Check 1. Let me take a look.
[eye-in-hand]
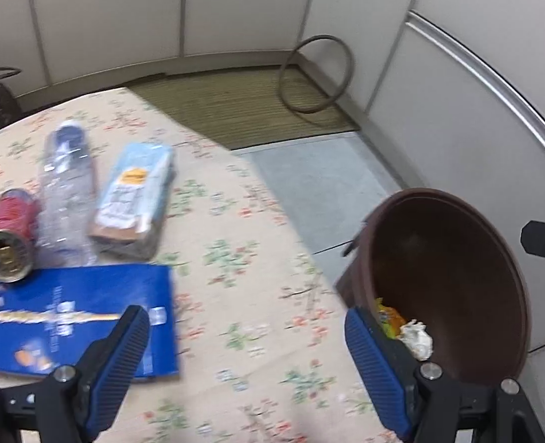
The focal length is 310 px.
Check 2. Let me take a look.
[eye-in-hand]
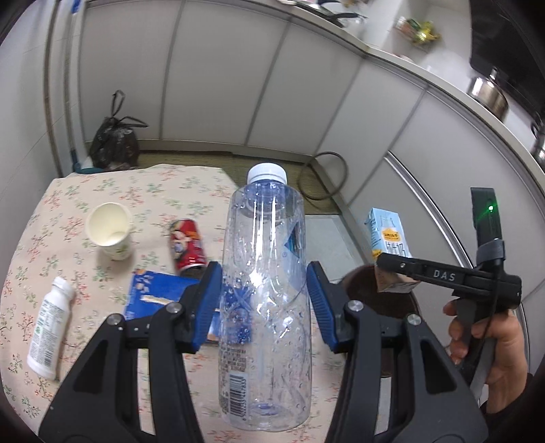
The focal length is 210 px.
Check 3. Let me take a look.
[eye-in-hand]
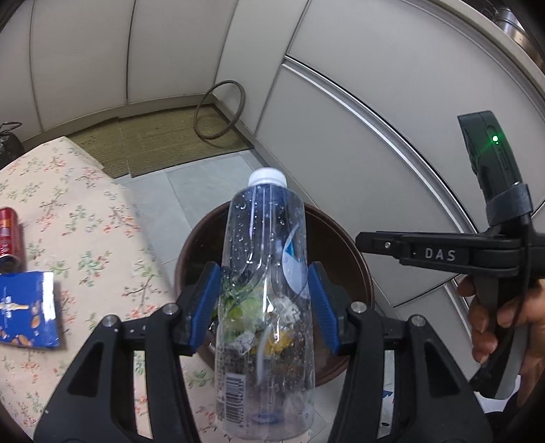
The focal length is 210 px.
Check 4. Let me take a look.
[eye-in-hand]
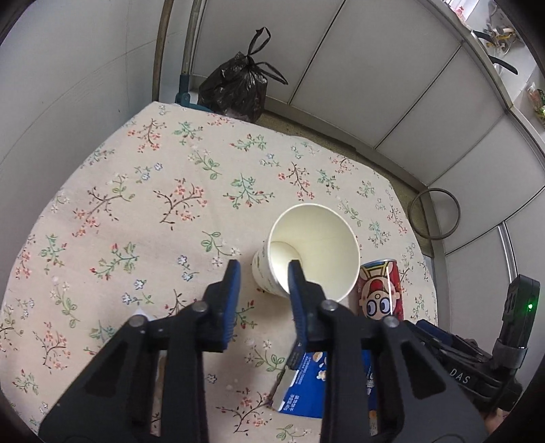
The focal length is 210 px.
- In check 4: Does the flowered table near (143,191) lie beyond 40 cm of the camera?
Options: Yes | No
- No
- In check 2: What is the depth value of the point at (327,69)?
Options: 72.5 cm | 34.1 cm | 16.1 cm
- 72.5 cm
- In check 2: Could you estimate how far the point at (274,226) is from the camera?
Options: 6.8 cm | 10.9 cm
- 10.9 cm
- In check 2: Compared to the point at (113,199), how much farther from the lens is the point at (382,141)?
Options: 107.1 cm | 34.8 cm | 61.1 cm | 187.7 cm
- 34.8 cm
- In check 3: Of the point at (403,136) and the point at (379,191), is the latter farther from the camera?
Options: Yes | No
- Yes
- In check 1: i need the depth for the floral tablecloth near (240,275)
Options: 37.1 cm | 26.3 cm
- 26.3 cm
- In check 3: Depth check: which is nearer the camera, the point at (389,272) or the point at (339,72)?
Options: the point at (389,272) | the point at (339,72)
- the point at (339,72)
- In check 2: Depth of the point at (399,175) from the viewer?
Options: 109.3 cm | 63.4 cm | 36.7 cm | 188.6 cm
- 63.4 cm
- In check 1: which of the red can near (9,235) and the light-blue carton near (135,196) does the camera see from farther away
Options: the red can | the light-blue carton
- the light-blue carton
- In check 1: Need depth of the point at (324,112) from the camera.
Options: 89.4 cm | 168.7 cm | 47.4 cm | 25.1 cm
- 89.4 cm
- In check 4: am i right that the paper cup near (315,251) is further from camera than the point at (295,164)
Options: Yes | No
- No
